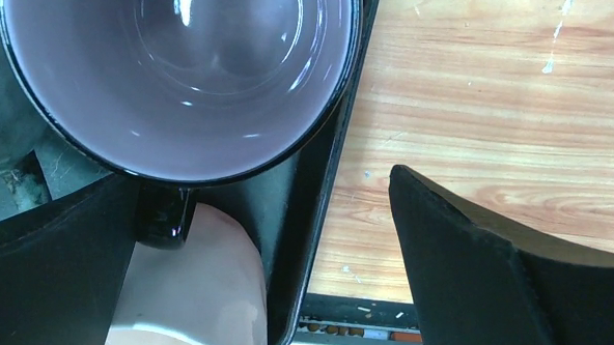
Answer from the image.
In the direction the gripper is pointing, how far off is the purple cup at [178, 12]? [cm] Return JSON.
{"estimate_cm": 5.1}
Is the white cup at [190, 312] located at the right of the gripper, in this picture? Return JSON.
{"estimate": false}
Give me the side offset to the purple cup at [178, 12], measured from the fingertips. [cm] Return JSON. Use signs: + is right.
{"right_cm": -3.5}
